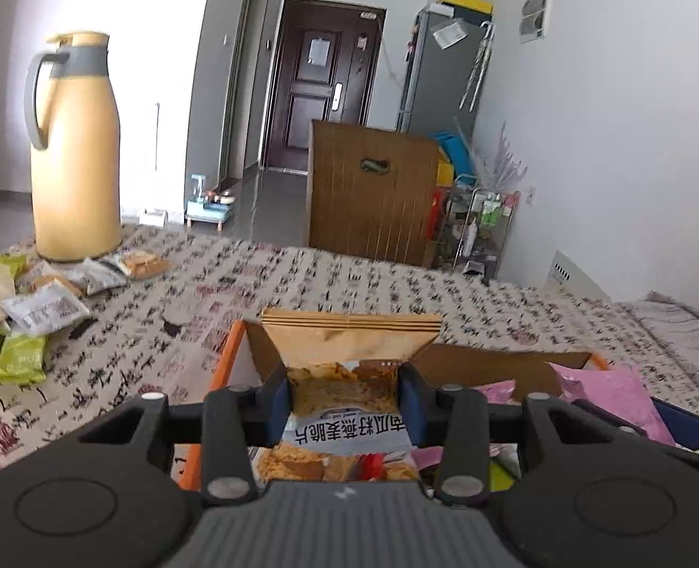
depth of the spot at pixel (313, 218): 110 centimeters
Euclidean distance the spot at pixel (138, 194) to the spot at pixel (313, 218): 206 centimeters
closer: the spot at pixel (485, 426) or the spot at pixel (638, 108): the spot at pixel (485, 426)
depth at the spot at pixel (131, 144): 236 centimeters
